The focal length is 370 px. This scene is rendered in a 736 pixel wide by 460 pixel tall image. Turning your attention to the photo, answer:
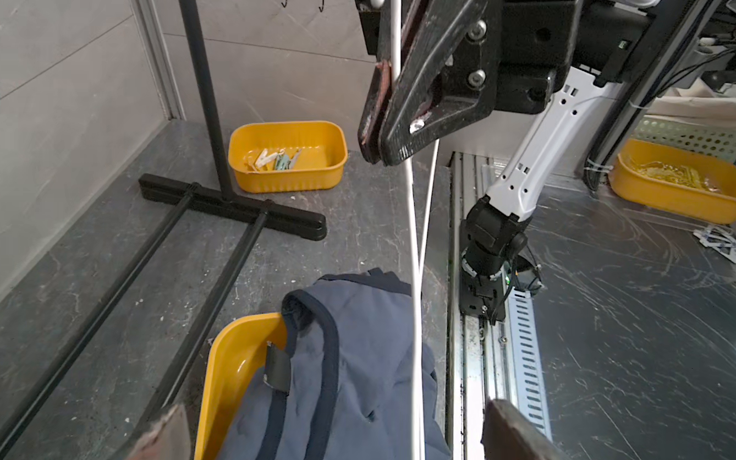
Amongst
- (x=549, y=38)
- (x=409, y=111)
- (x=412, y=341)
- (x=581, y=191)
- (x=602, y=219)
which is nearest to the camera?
(x=409, y=111)

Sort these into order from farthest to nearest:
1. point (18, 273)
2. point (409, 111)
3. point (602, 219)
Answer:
point (602, 219) > point (18, 273) > point (409, 111)

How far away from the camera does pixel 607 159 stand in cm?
83.4

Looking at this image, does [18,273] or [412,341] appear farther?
[18,273]

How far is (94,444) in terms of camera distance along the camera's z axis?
438 millimetres

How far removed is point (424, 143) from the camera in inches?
6.18

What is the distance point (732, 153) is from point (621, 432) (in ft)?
2.251

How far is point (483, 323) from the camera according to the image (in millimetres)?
619

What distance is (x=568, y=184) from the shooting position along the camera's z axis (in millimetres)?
870

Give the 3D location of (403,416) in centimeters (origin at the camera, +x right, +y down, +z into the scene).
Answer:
(3.2, 16.5, 36.1)

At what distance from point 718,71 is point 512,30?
0.780 meters

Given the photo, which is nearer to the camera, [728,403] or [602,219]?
[728,403]

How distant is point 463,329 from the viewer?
609 millimetres

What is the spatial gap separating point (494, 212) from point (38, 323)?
70.6cm

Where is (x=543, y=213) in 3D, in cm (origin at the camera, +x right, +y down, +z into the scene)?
(36.0, -3.4, 80.2)

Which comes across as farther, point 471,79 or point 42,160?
point 42,160

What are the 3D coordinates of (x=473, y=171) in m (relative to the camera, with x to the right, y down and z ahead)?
(0.238, -0.126, 0.868)

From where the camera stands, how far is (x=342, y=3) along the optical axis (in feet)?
2.347

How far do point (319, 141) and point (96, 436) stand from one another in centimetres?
64.3

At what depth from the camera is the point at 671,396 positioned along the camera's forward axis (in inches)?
22.60

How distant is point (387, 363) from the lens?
1.241 ft

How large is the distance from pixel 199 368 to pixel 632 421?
0.600 m

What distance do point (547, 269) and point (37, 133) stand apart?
919 millimetres
